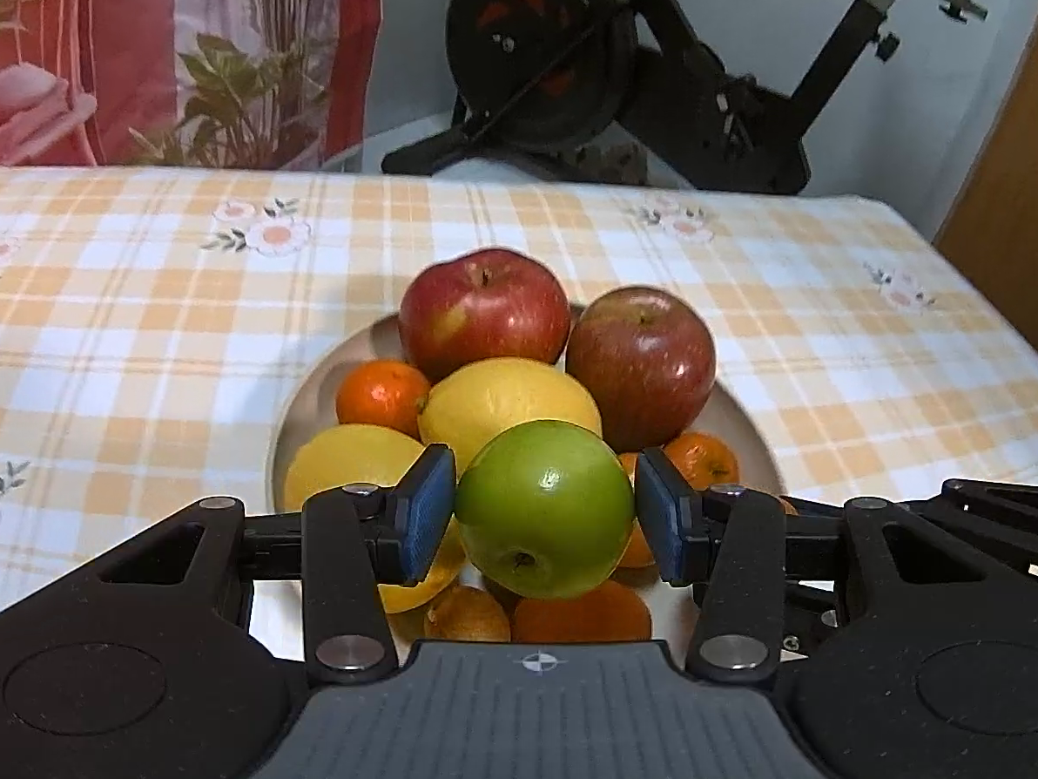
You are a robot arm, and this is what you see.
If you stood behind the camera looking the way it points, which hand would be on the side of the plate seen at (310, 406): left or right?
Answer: Left
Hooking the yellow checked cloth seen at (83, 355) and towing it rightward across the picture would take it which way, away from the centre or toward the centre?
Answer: Toward the centre
